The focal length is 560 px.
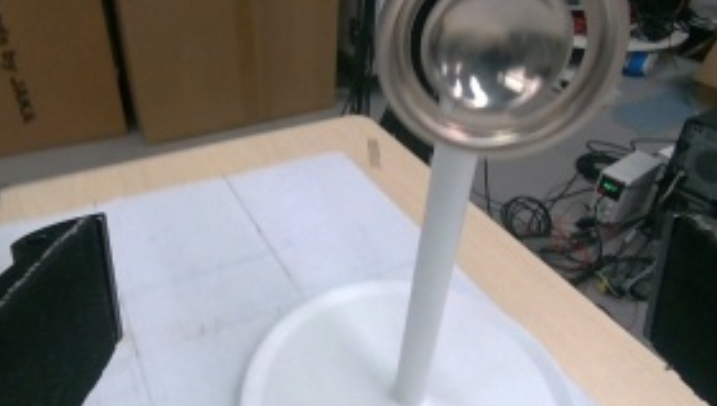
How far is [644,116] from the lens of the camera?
2291mm

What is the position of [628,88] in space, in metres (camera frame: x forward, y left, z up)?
(2.531, -1.187, 0.506)

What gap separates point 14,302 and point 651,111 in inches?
103.04

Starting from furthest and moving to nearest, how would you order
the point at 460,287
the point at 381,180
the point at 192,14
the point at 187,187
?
the point at 192,14 → the point at 381,180 → the point at 187,187 → the point at 460,287

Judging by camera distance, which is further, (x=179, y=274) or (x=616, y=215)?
(x=616, y=215)

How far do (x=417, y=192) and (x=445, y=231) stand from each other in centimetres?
31.7

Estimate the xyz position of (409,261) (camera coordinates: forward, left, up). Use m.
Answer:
(0.461, -0.041, -0.049)

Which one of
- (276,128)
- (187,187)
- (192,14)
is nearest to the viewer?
(187,187)

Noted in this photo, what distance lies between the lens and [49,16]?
158.4 cm

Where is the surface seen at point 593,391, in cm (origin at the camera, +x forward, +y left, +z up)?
(37.5, -15.5, -12.5)

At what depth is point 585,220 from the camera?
1.635 metres

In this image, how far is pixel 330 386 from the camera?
1.114 feet

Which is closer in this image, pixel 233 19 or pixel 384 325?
pixel 384 325

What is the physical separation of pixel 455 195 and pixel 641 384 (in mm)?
242

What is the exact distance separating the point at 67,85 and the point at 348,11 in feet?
3.439

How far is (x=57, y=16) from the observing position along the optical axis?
62.78 inches

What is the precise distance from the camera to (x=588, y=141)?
209.6cm

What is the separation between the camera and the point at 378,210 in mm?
525

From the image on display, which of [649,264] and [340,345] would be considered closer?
[340,345]

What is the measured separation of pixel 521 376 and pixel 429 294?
0.117 m

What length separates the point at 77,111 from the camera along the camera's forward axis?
1.760 meters

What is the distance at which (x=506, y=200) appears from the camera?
5.797 feet

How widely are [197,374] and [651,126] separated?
7.453 feet
